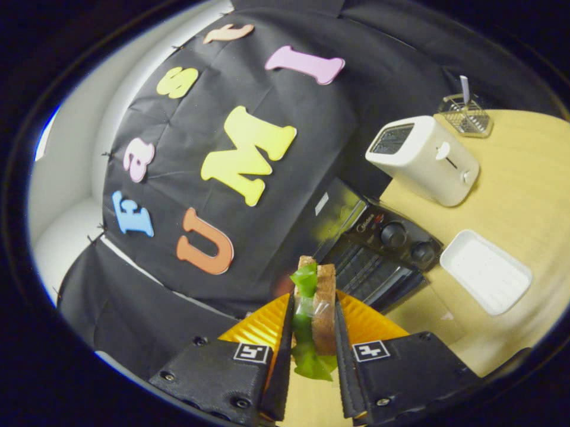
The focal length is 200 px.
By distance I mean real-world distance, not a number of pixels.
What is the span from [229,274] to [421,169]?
3.076ft

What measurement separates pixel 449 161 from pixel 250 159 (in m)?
0.632

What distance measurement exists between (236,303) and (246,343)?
3.566 ft

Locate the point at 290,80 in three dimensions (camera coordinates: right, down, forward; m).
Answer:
(-0.001, -0.544, 0.529)

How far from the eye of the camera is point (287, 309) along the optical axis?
4.36 inches

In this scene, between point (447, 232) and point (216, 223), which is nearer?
point (447, 232)

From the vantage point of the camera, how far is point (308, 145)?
621mm

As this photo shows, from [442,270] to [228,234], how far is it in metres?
0.785

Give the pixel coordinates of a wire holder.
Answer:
(464, 115)

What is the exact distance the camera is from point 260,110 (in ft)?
1.977

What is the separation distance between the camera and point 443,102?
16.47 inches

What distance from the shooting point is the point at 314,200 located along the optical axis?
0.693 meters

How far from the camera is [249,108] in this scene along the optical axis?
605 millimetres

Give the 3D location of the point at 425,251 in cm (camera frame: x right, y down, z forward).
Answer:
(21.1, 6.5, 22.6)

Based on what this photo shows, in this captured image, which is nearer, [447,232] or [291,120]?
[447,232]

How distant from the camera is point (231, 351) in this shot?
57mm

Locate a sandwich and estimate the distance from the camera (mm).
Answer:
[314, 314], 104 mm

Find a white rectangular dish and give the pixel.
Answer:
[485, 271]

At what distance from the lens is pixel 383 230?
22.5 cm

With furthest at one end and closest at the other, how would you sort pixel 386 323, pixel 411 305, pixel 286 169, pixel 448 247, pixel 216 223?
pixel 216 223, pixel 286 169, pixel 411 305, pixel 448 247, pixel 386 323

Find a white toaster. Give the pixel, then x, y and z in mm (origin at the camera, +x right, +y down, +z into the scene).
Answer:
[424,159], at (212, -98, 224)
